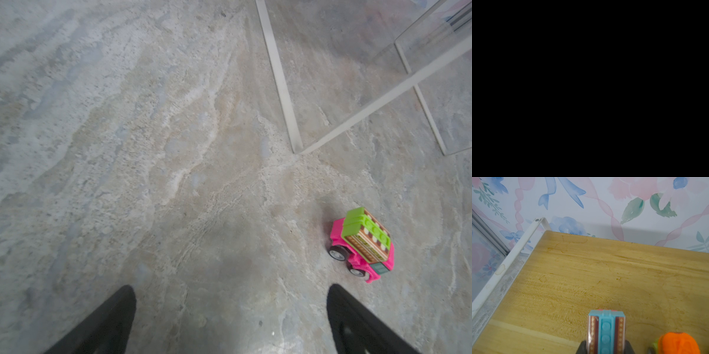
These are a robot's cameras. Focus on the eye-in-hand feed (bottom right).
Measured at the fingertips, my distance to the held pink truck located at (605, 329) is 22 millimeters.
